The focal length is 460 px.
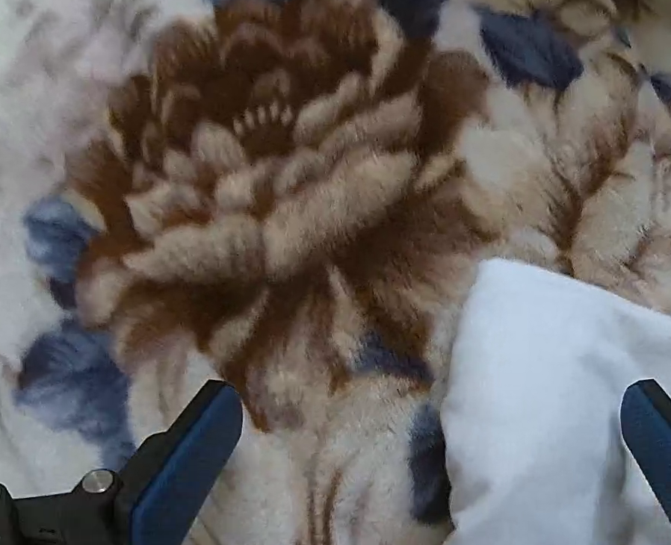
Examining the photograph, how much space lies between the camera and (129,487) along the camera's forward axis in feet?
0.250

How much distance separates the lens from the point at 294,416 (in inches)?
5.24

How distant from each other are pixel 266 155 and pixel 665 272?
150mm

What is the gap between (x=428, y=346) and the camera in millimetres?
136

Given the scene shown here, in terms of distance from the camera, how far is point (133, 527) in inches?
2.67

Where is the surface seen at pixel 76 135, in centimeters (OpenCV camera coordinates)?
(-10.2, -4.9, 14.9)

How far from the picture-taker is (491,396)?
11.3cm

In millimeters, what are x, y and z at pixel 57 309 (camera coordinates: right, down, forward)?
(-99, 14, 139)

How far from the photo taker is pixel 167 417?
13.3cm

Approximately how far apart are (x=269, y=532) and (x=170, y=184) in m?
0.116

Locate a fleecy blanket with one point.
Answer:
(293, 160)

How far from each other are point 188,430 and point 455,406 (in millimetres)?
68

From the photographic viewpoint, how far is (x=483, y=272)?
13.1 cm

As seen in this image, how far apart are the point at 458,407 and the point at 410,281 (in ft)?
0.140

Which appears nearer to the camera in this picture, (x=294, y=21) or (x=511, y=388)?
(x=511, y=388)

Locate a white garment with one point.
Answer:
[584,458]

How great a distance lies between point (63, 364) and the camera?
0.136m
